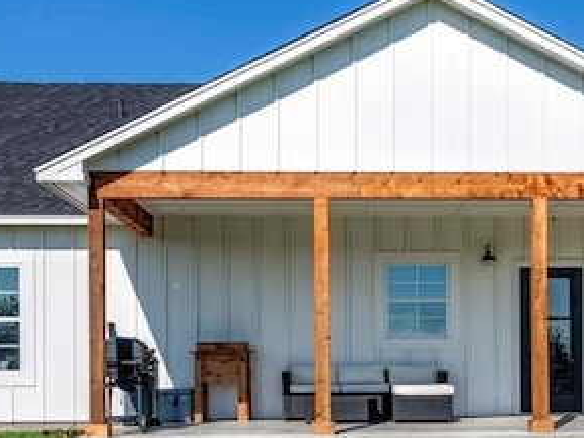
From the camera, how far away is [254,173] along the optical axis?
14.6 meters

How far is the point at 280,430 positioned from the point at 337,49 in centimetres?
425

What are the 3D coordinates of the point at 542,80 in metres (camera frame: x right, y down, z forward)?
(2.73, -1.52, 14.64)

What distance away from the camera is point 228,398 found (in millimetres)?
17489

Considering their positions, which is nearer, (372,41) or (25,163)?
(372,41)

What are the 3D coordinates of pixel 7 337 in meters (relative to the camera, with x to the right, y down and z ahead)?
(-3.60, 1.50, 17.63)

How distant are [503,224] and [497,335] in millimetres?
1464

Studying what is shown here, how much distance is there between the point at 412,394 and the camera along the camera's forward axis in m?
16.0

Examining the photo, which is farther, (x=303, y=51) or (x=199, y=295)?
(x=199, y=295)

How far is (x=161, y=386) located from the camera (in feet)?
57.4

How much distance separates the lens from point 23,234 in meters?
17.6

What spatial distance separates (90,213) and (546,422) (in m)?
5.36

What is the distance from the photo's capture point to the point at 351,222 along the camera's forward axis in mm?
17767

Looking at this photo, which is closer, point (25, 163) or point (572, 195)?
point (572, 195)

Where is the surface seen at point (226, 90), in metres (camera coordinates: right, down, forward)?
(-0.70, -1.37, 14.51)

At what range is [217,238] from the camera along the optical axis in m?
17.7

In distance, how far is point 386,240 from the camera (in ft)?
58.4

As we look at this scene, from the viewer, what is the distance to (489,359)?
1764 cm

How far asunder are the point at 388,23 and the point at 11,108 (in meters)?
8.31

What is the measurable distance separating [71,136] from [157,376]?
4.36m

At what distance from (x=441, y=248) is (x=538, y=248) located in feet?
10.8
